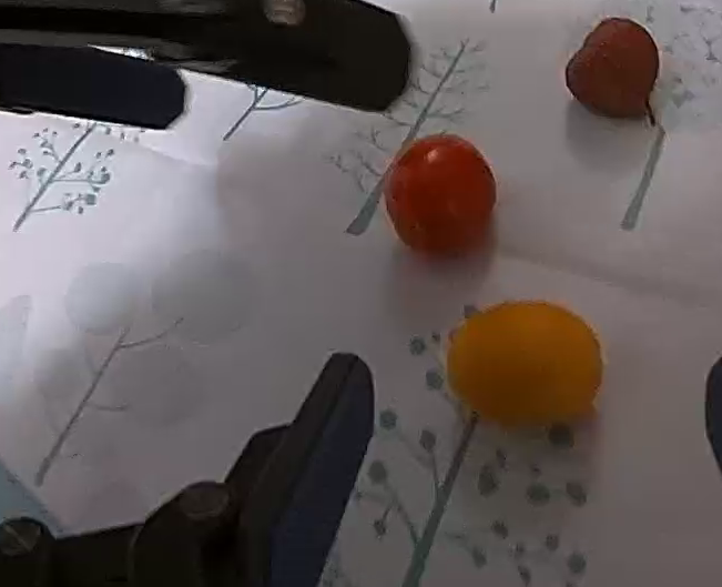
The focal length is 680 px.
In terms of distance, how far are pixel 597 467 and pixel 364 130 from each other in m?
0.145

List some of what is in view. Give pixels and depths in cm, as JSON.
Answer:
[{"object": "red tomato", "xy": [439, 194], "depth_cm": 18.5}, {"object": "dark red fruit", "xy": [611, 67], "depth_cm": 19.4}, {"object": "yellow-orange fruit", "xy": [526, 364], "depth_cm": 15.1}]

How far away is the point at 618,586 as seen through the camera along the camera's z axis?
0.466 feet

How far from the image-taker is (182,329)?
22.2cm

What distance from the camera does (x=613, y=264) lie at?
0.604 ft

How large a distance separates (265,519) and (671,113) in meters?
0.189

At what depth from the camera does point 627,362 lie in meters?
0.169

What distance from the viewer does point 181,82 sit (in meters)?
0.184

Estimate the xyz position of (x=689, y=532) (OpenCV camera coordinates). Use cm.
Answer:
(7.4, 6.0, 14.2)

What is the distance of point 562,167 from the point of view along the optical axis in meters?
0.207

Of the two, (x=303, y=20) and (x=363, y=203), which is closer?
(x=303, y=20)

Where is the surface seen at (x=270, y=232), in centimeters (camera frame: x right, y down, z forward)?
(-3.2, -2.0, 23.2)

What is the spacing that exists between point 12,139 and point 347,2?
0.291 meters

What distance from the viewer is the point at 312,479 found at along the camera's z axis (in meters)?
0.095

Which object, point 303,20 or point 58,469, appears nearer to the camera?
point 303,20

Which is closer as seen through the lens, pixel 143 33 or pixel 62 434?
pixel 143 33

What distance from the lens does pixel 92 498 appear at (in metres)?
0.200
